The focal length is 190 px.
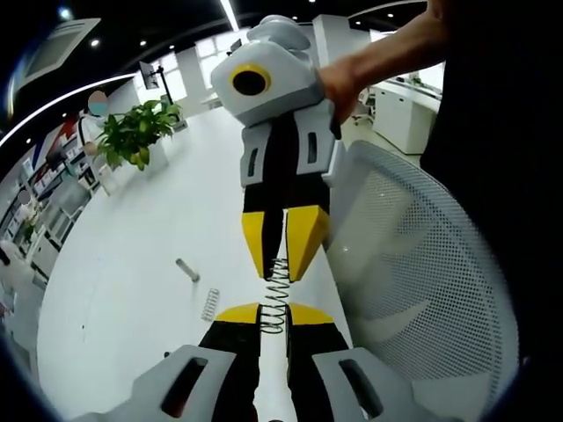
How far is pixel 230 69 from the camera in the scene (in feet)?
0.302

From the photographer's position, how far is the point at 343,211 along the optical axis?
289 mm

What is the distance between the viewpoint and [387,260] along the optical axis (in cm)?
23.0

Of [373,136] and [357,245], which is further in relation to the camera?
[373,136]

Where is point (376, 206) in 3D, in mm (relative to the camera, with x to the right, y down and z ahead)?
(141, -19, 235)

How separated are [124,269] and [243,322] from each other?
0.424m

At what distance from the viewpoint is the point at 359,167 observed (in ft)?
0.778

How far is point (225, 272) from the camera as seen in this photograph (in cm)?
29.1

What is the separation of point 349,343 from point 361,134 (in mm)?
2767

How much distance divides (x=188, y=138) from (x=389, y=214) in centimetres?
104.8

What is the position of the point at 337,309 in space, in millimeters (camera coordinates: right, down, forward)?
(82, 123, 223)

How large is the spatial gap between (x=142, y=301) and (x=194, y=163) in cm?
50.6

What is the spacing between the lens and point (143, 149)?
53.8cm

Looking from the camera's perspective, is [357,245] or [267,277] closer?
[267,277]

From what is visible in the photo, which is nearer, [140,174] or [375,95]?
[140,174]

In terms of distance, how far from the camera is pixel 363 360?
47mm

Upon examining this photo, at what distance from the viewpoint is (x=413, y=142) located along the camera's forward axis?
1700 millimetres

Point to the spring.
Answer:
(274, 300)
